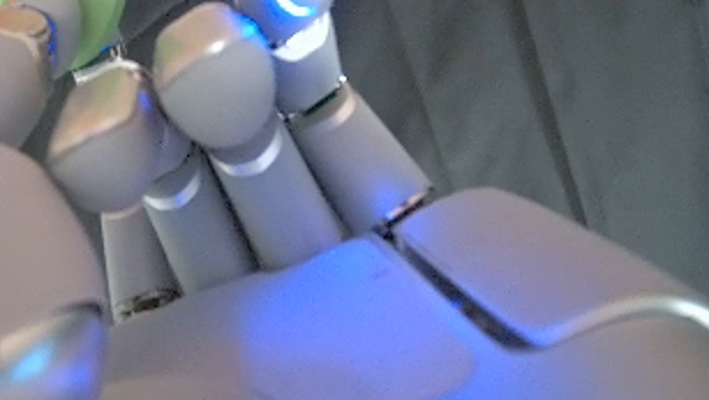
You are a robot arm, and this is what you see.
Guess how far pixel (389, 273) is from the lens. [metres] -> 0.083 m
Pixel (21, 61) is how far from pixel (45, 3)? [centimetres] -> 2.1 cm
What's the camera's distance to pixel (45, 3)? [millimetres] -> 83 mm
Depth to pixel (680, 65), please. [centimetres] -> 50.9 cm
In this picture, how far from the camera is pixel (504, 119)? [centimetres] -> 53.4 cm
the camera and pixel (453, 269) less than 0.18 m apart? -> yes
